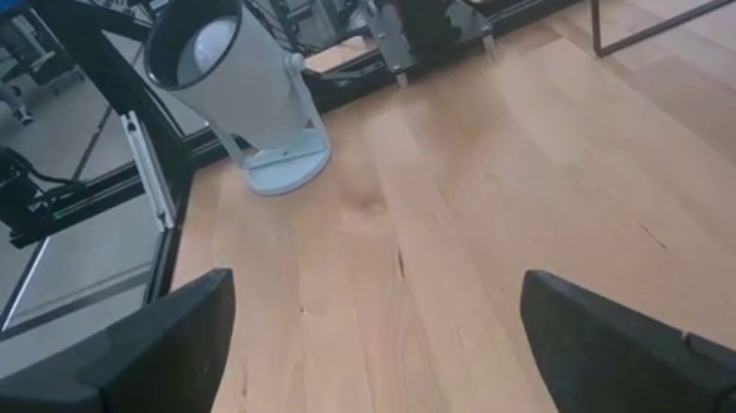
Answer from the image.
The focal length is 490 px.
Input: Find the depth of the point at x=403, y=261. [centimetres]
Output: Roughly 39.2 centimetres.
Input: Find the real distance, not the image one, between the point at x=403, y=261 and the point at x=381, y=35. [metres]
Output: Approximately 0.376 metres.
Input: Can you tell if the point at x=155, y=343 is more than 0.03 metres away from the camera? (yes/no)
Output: Yes.
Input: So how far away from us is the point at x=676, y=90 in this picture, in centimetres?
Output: I'd say 42.0 centimetres.
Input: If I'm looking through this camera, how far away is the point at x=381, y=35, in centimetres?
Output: I'd say 65.2 centimetres.
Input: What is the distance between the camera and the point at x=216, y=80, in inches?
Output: The point at x=216, y=80 sits about 16.1 inches away.
